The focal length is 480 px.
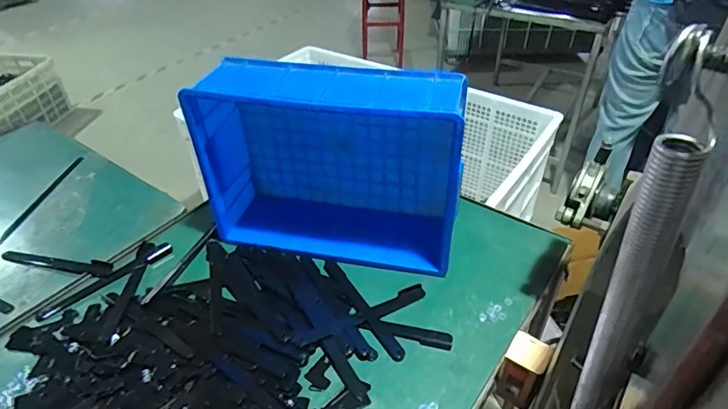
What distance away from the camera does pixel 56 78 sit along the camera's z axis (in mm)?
2114

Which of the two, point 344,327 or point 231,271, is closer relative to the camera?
point 344,327

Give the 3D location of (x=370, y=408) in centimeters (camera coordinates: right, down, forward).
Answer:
(0.8, 25.7, 59.9)

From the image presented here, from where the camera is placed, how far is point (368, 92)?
65.2 centimetres

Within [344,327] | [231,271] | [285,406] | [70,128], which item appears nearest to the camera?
[285,406]

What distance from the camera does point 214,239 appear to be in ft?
2.690

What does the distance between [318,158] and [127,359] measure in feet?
1.327

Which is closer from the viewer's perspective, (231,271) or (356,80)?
(356,80)

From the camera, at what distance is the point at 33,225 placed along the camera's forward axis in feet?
2.776

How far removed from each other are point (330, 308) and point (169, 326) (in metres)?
0.234

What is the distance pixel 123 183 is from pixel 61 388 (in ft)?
1.327

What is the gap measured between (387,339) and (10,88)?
212.4 centimetres

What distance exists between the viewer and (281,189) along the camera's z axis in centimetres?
85.2

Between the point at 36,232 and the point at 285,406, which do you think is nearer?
the point at 285,406

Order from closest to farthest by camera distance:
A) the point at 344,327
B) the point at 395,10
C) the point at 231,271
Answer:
the point at 344,327, the point at 231,271, the point at 395,10

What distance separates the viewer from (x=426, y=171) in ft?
2.578

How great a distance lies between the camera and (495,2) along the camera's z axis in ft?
5.421

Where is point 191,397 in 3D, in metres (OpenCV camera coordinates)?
(-0.219, 0.245, 0.602)

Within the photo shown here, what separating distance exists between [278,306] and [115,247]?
1.171 ft

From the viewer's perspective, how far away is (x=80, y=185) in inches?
36.25

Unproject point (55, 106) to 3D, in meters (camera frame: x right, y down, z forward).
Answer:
(-1.408, -0.449, 2.169)

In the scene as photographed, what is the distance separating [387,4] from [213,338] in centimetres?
219.3

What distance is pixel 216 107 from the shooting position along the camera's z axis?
713mm
